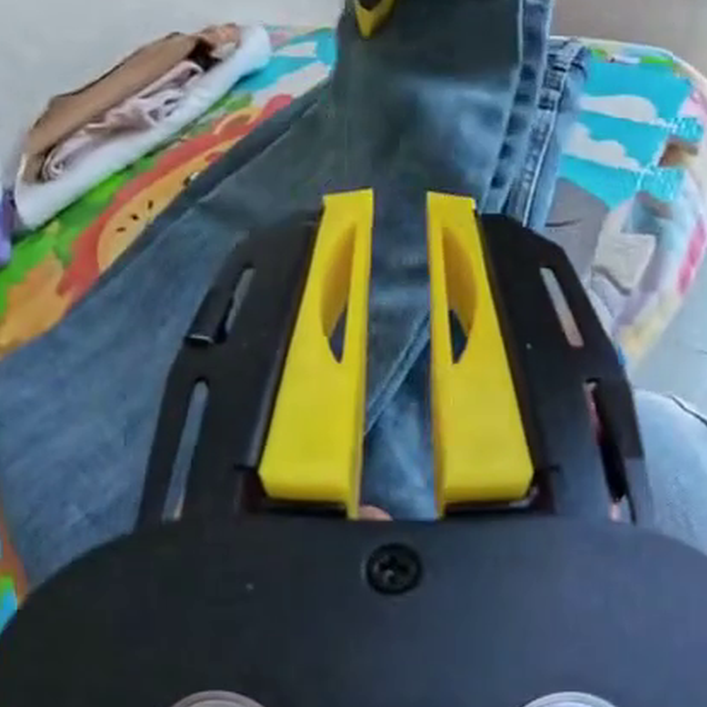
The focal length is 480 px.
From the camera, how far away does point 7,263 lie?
68.5 centimetres

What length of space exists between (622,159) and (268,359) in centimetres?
40.3

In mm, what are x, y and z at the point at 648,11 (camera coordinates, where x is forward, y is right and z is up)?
(960, 862, 926)

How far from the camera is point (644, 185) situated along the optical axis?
33.9 cm

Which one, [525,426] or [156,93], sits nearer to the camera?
[525,426]

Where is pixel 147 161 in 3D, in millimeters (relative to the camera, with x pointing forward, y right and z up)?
(724, -354, 297)

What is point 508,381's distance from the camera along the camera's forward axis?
78 mm

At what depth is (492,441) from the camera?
7.2cm

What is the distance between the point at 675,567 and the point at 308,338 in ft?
0.219

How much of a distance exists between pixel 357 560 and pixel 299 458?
0.80 inches

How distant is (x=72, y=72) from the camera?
0.908 metres

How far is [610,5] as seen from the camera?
102.3cm

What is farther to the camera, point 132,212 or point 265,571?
point 132,212

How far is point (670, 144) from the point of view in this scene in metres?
0.356

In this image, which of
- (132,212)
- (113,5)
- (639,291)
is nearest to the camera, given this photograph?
(639,291)

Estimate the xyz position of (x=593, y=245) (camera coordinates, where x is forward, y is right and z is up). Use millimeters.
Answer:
(326, 179, 73)

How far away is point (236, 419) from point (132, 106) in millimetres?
798

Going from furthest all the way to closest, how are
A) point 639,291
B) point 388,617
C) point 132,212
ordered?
point 132,212
point 639,291
point 388,617

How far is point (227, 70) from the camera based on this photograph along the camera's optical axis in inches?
28.70

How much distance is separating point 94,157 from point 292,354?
0.811 meters

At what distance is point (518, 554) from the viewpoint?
0.056m
